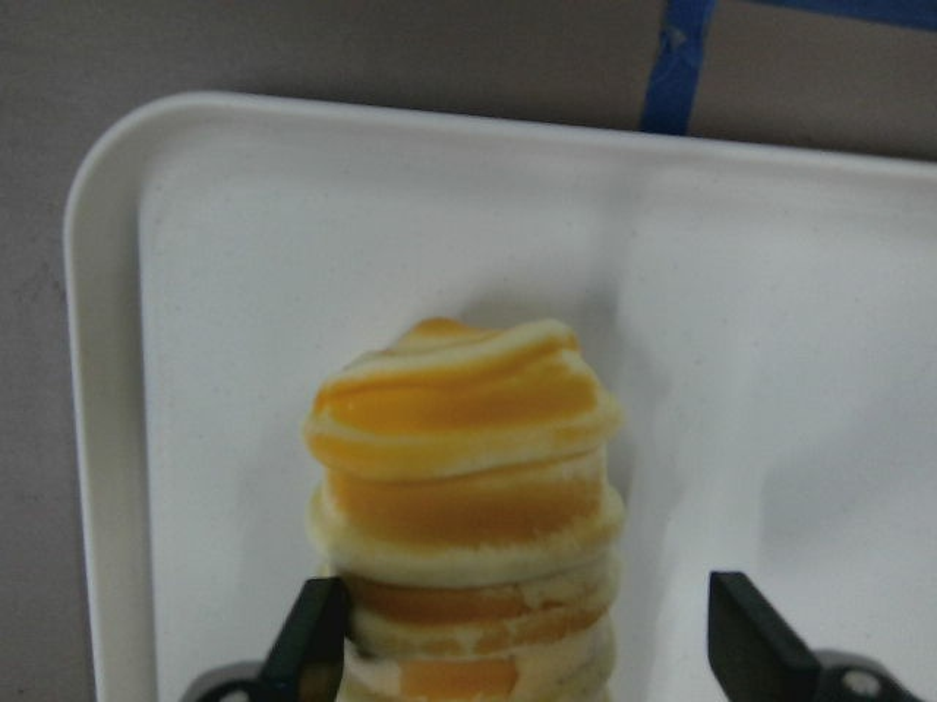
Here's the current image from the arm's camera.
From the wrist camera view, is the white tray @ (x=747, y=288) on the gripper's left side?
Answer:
No.
